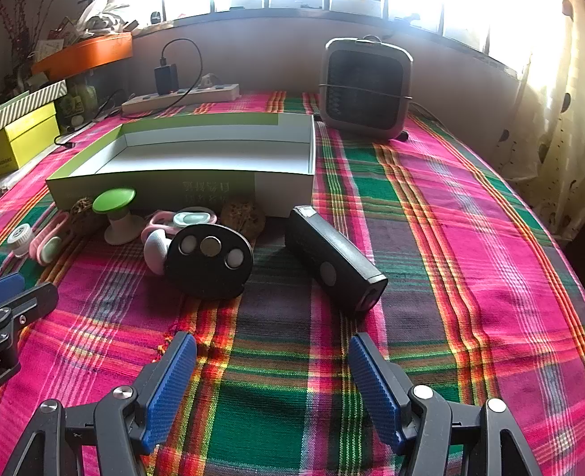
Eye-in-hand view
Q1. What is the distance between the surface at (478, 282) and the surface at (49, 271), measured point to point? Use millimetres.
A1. 308 mm

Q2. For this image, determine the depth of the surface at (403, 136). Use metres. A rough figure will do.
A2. 0.36 m

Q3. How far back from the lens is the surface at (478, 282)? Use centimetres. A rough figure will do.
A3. 16 cm

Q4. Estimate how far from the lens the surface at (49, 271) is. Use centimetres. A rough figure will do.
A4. 14 cm

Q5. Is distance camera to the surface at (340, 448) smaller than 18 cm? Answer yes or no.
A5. yes

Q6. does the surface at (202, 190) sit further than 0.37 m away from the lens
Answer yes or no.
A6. no

